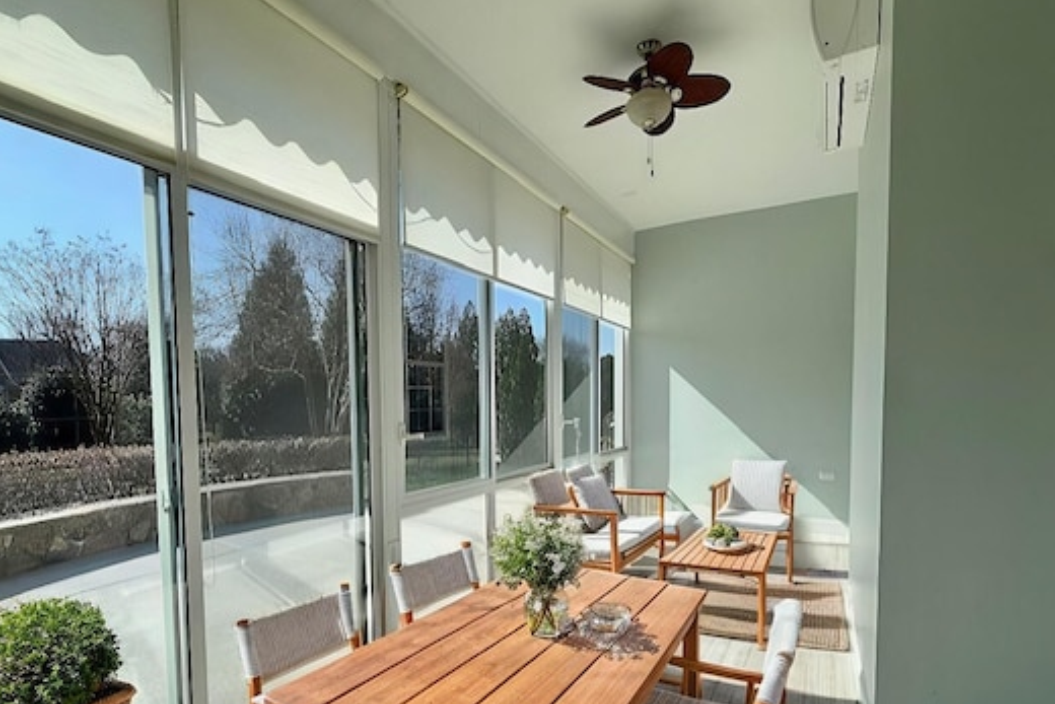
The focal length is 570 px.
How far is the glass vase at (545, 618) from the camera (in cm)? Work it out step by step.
Opposite edges: (548, 593), (548, 639)
Physical size ≈ 13.6 cm
Size in the image = 639 − 593 = 46 px
Distance = focal length × physical size / size in the image = 570 × 13.6 / 46 = 168.5 cm
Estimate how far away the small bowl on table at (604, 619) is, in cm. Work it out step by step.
Opposite edges: (583, 620), (631, 620)
Physical size ≈ 14.9 cm
Size in the image = 631 − 583 = 48 px
Distance = focal length × physical size / size in the image = 570 × 14.9 / 48 = 176.9 cm
